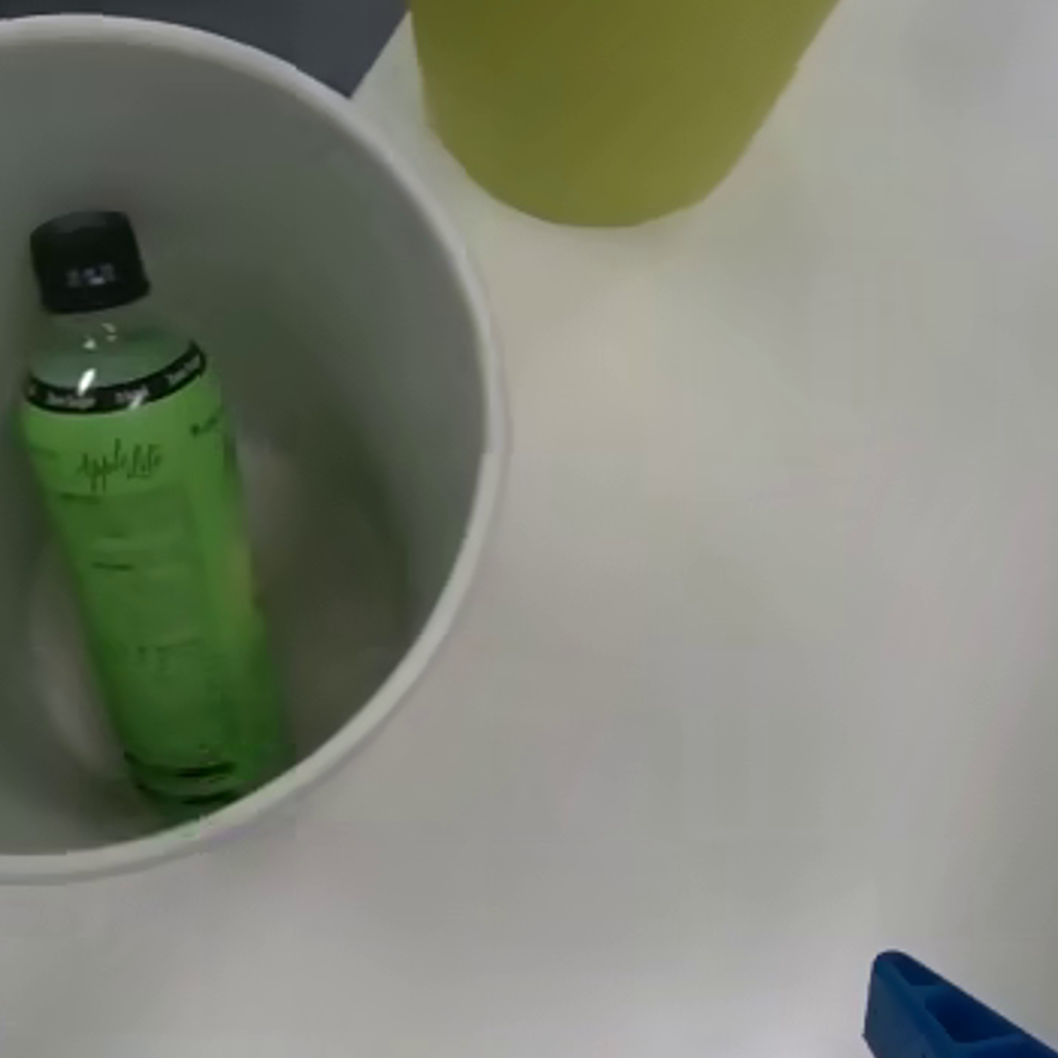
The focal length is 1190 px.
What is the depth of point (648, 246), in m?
0.527
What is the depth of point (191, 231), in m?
0.360
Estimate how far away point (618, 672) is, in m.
0.487
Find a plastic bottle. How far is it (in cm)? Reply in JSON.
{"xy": [149, 572], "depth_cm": 36.9}
